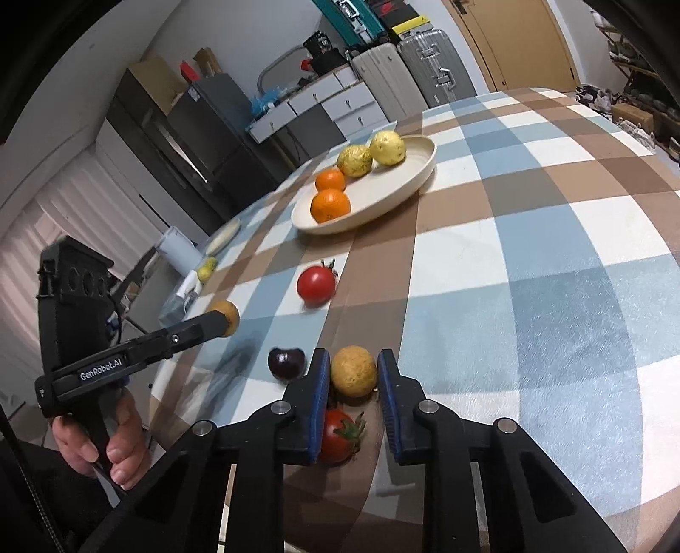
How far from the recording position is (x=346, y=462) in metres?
0.117

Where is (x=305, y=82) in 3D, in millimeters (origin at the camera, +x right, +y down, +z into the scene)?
(-363, -1646, 1506)

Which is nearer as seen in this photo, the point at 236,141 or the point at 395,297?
the point at 395,297

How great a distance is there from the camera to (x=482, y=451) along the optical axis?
6.0 cm

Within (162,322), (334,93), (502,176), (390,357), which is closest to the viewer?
(390,357)

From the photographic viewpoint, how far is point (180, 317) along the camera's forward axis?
2.877 ft

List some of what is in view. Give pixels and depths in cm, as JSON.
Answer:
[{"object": "dark plum", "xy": [286, 363], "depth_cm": 16.3}]

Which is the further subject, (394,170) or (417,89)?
(417,89)

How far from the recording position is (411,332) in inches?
5.97

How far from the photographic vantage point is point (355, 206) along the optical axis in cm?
29.4

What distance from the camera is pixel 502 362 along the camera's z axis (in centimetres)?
11.0

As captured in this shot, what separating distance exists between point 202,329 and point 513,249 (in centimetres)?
21.6

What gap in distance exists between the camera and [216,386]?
8.74 inches

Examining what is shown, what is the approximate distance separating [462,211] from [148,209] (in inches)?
146.72

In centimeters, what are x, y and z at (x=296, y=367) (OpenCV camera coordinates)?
(-3.7, 4.8, 16.5)

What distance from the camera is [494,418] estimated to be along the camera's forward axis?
9.6 centimetres

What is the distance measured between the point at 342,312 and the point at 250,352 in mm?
100

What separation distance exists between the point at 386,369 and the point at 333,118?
76.66 inches
